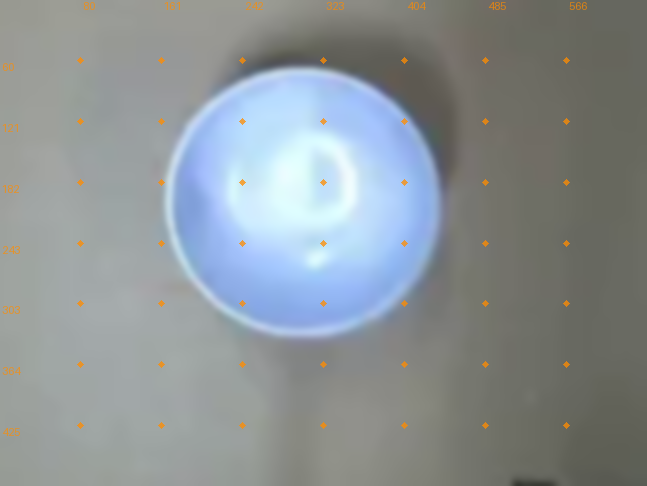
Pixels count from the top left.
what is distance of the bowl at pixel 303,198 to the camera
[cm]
Roughly 50.9 centimetres
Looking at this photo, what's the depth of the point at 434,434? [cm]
Roughly 54.9 centimetres
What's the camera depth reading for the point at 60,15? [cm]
Roughly 49.5 centimetres
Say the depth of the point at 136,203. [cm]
Roughly 52.0 centimetres
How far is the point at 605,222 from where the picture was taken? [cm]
Roughly 51.8 centimetres
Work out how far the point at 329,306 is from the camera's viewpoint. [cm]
Roughly 50.2 centimetres
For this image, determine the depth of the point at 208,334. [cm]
Roughly 53.7 centimetres
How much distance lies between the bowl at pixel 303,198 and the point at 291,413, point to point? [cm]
Roughly 13.0 centimetres
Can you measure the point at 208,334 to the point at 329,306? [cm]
Roughly 8.0 centimetres
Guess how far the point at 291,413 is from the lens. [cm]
Roughly 54.8 centimetres
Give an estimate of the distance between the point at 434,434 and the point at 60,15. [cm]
Roughly 32.0 centimetres
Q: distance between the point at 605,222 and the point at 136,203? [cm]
Roughly 26.2 centimetres
